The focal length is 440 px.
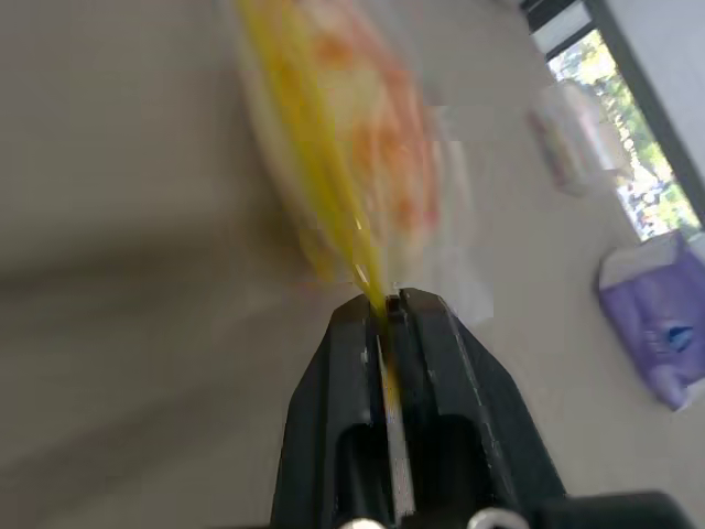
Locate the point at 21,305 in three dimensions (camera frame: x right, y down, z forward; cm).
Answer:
(-7.3, 0.9, 9.6)

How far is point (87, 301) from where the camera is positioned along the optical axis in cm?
10.5

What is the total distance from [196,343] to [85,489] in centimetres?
4.0

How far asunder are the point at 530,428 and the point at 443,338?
0.060ft

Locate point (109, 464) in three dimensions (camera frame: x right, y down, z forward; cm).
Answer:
(-5.4, 4.5, 9.7)

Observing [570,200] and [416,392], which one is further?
[570,200]

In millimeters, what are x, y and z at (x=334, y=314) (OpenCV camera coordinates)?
(-3, 9, 83)

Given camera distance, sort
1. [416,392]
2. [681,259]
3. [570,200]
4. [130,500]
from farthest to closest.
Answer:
[570,200] → [681,259] → [130,500] → [416,392]

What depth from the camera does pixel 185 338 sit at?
0.378 feet

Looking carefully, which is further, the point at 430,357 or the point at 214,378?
the point at 214,378

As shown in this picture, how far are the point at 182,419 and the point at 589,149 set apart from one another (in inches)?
16.81

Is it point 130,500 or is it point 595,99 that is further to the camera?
point 595,99

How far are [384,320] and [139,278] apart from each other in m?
0.070

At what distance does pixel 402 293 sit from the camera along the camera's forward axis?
0.279 ft

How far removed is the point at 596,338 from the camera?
32.2 cm

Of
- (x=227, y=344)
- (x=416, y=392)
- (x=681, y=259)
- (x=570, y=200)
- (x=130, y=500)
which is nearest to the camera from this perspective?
(x=416, y=392)

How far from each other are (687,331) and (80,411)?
369 mm

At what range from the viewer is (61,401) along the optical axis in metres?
0.095

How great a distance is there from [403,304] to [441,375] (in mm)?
19

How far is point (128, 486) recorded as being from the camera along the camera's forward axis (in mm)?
97

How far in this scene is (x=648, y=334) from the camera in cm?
31.5

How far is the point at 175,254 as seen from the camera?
0.122 m

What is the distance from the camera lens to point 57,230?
0.347ft
